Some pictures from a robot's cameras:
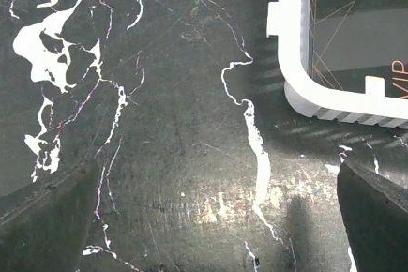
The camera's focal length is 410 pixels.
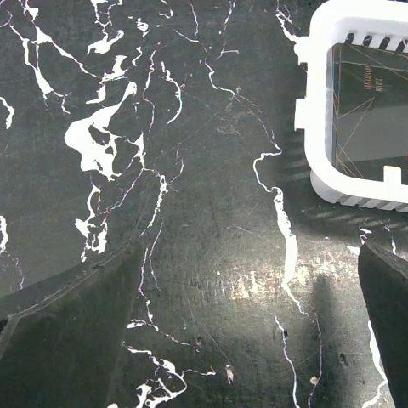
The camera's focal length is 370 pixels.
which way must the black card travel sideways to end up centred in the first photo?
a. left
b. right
a
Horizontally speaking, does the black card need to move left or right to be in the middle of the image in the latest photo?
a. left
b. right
a
